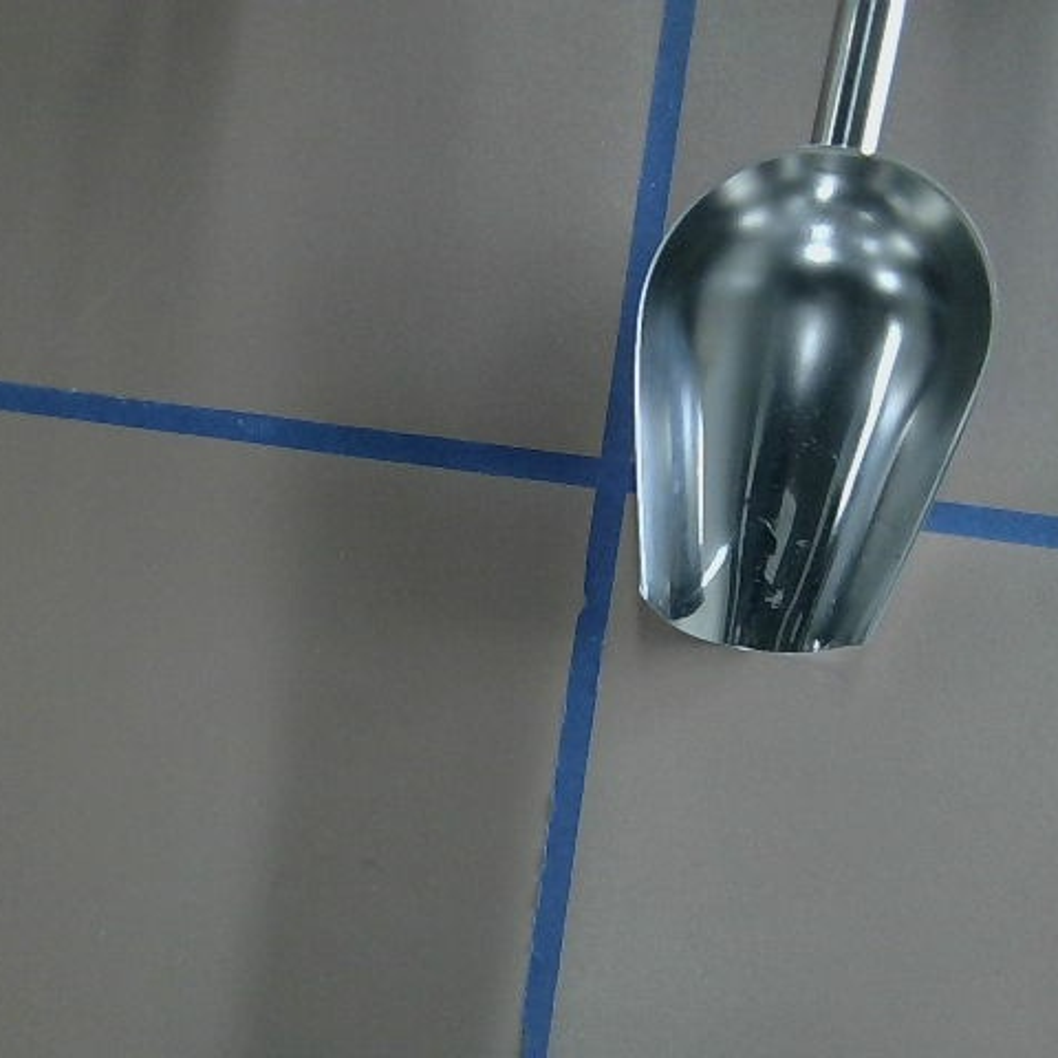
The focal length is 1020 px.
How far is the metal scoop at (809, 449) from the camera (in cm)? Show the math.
Actual size ~ 16.0 cm
Edge pixels: (802, 652), (822, 90)
Size in the image = sqrt((822 - 802)**2 + (652 - 90)**2) = 562 px
Distance = focal length * actual size / size in the image = 1020 * 16.0 / 562 = 29.0 cm
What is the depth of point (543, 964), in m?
0.332
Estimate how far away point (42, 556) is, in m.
0.353
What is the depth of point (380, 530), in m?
0.339
